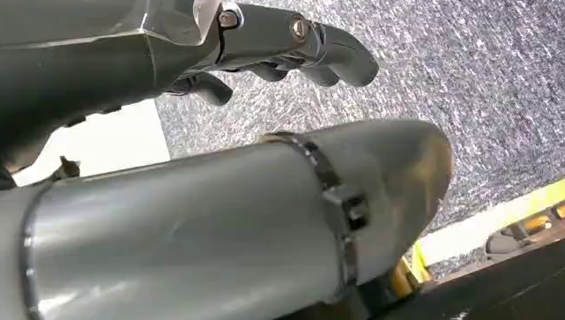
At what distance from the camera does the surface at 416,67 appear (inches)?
~23.8 in
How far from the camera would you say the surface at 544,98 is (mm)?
~486 mm
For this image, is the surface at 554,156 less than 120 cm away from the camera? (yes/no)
Yes
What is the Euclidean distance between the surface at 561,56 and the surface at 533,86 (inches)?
~1.7 in
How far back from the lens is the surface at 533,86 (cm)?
~49.4 cm
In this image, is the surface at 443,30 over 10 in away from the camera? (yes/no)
Yes
